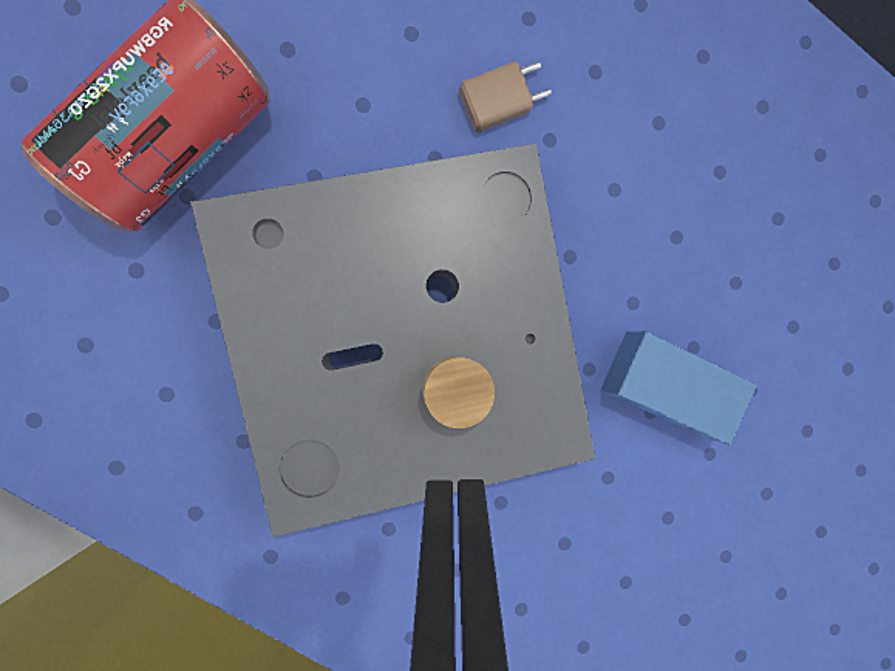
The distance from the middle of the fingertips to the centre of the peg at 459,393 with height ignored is 0.023 m.
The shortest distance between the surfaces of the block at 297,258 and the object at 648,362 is 0.025 m.
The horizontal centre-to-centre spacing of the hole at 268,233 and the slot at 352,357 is 0.090 m.
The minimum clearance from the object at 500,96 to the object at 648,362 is 0.169 m.
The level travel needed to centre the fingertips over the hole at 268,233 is 0.138 m.
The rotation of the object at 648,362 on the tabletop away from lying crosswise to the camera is 24°.
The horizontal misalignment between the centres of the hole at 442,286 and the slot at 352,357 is 0.072 m.
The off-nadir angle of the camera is 6°.
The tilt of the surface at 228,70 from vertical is 47°.
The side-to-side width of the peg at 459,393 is 0.042 m.
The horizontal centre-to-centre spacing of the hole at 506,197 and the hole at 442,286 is 0.070 m.
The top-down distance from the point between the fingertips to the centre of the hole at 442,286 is 0.074 m.
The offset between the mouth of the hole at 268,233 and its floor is 0.007 m.
